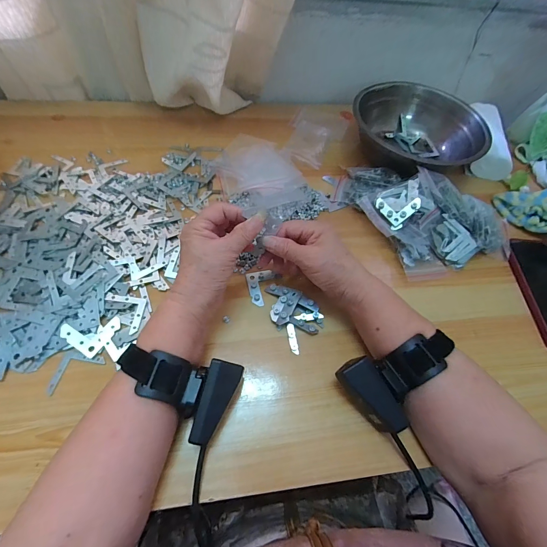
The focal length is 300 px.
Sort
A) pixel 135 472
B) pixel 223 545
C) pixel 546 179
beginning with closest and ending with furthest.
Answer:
pixel 135 472
pixel 223 545
pixel 546 179

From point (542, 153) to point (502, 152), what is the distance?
0.341 ft

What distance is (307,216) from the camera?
1.419ft

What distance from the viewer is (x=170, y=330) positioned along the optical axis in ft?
0.83

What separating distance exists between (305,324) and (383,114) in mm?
416

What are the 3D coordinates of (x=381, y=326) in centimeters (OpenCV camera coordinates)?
(10.3, 5.1, 29.1)

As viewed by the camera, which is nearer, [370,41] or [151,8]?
[151,8]

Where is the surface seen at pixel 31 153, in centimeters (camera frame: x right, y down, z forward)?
(-37.6, -18.6, 47.1)

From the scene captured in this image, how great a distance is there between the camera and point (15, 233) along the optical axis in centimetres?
38.1

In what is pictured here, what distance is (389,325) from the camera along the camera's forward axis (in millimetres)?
288

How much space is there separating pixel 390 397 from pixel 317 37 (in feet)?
1.92

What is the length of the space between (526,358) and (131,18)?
69.1 centimetres

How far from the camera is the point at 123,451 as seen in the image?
0.710 ft

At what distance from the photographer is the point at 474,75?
1.967ft

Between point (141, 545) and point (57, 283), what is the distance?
0.32 m

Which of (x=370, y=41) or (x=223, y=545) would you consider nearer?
(x=223, y=545)

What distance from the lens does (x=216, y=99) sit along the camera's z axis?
49.2cm

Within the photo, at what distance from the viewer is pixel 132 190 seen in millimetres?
428

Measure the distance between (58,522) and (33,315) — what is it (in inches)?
8.24

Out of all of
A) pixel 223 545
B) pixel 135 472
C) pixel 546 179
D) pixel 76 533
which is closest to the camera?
pixel 76 533

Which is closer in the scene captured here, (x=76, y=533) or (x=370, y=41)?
(x=76, y=533)

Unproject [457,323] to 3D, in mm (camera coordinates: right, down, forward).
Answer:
(229, 62, 377)

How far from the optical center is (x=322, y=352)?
13.02 inches
